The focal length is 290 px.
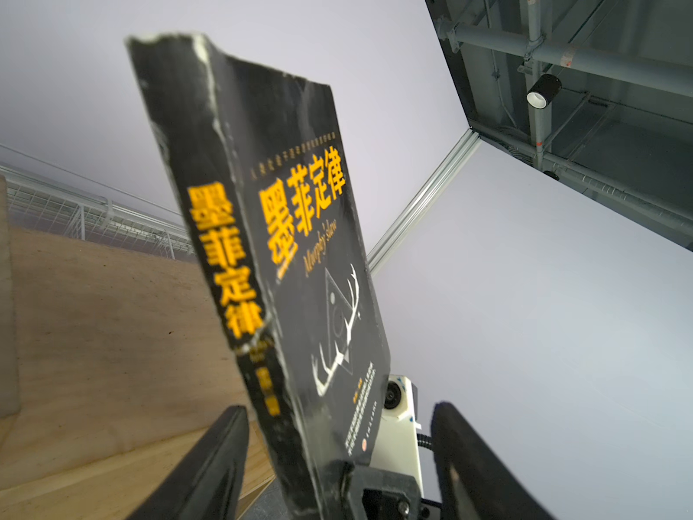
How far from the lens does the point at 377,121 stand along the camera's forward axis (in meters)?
0.60

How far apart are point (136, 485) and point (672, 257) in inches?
33.61

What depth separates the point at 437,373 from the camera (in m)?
0.72

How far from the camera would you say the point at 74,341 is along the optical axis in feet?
0.62

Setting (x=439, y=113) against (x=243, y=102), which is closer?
(x=243, y=102)

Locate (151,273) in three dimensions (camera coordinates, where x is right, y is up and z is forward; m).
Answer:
(-0.199, -0.013, 0.289)

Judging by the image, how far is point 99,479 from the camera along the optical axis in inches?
6.25

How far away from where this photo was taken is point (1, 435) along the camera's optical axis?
0.347 feet

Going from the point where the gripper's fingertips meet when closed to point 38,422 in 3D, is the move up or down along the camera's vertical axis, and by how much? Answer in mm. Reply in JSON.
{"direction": "down", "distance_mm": 30}

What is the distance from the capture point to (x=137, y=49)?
0.06 metres

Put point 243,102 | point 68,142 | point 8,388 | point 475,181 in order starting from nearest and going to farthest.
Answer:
1. point 243,102
2. point 8,388
3. point 68,142
4. point 475,181

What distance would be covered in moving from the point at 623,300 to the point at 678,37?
2756mm

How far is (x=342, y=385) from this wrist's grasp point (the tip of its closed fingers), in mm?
59

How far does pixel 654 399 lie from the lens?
0.55 m

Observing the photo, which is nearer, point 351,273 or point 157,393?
point 351,273

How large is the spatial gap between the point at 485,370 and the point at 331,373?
2.139ft

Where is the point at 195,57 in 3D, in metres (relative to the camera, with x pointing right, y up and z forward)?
(-0.034, 0.042, 0.063)

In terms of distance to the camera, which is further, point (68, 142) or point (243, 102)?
point (68, 142)

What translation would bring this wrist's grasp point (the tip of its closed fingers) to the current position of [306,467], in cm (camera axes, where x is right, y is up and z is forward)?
(-1.0, -2.3, 1.5)

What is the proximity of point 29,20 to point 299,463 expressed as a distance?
44.6cm

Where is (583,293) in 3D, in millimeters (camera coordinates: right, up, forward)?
(487, -64, 627)

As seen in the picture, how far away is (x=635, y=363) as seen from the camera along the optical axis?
0.57 meters

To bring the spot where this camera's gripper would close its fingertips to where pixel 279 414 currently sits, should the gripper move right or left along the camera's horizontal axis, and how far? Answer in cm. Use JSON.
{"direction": "left", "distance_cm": 1.8}

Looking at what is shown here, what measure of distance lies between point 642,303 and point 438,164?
19.66 inches

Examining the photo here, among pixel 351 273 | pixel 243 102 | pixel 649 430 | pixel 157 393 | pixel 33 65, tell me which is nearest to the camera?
pixel 243 102

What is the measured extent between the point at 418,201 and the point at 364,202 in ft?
0.61

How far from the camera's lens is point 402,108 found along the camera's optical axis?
2.018ft
